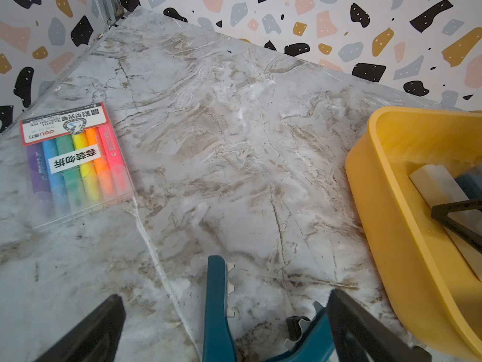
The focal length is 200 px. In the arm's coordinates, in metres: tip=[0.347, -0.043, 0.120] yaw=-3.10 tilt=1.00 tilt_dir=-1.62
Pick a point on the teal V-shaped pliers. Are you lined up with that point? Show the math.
Teal V-shaped pliers: pixel (216, 301)
Going straight down, the gripper lands at: (207, 307)
Offset right in the image ≈ 0.007 m
Offset up in the image ≈ 0.005 m
Image right, in the arm's axes = (cos(yaw), sin(yaw)) = (cos(-3.10), sin(-3.10)) = (-0.999, -0.042)
Image up, in the arm's axes = (-sin(yaw), cos(yaw)) = (0.042, -0.999)
Move = offset right × image right + offset up × image up = 0.007 × (-0.999, -0.042) + 0.005 × (0.042, -0.999) = (-0.007, -0.005) m
New position = tip + move = (0.347, -0.043) + (-0.007, -0.005) = (0.340, -0.048) m
Length of the move = √((-0.007)² + (-0.005)²) = 0.009 m
Lined up (within 0.02 m)? 0.009 < 0.02, so yes
